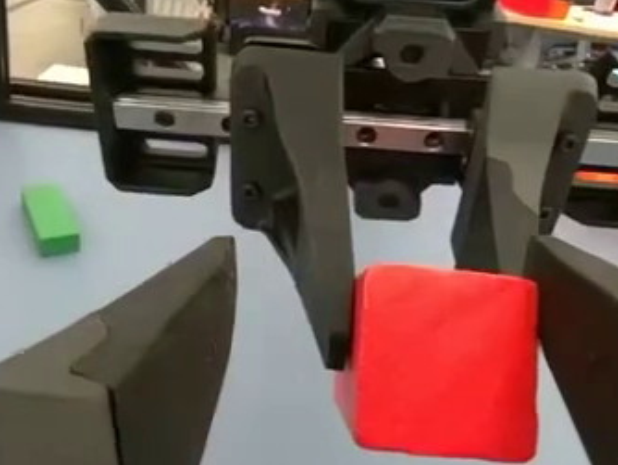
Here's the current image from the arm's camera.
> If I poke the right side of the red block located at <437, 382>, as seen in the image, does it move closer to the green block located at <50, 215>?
yes
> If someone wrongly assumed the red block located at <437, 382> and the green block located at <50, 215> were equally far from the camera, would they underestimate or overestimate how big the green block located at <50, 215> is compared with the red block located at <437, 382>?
underestimate
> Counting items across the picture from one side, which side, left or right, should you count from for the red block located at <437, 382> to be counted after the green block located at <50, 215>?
left
